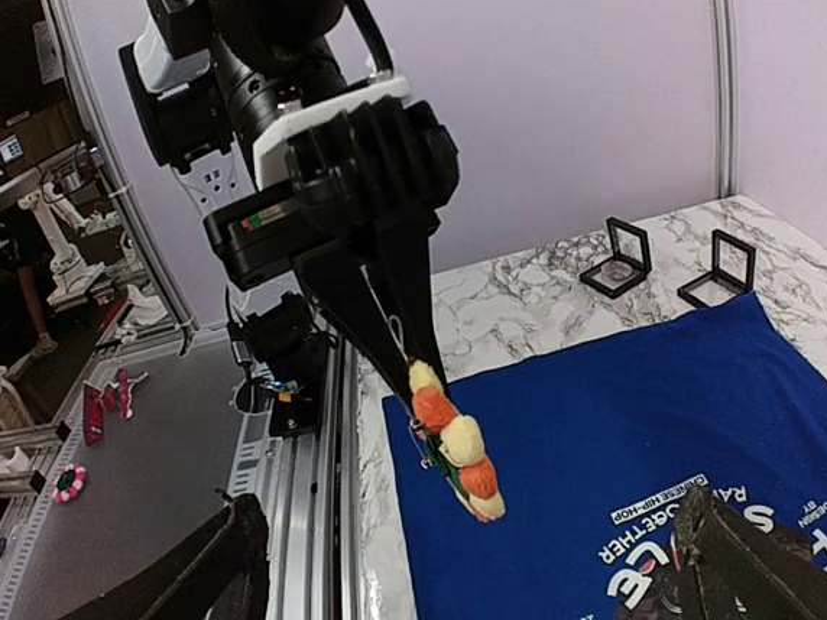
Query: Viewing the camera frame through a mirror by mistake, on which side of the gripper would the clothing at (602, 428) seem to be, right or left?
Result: left
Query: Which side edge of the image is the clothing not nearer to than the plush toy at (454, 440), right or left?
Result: left
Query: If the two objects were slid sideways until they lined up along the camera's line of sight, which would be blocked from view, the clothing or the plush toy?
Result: the clothing
